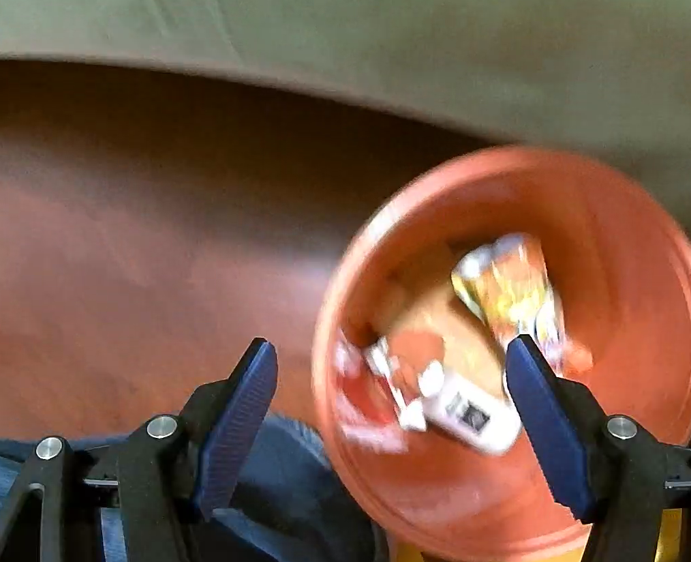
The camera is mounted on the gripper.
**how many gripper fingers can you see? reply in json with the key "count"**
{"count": 2}

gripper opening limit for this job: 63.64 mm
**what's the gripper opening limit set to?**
63.64 mm

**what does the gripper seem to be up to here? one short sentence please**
it seems to be picking up or dropping off small items in a round container.

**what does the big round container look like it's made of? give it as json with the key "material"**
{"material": "plastic"}

**Checking: how far is the surface at 92,95 from my camera right now?**
509 mm.

**the depth at the small white bottle seen at 469,413?**
303 mm.

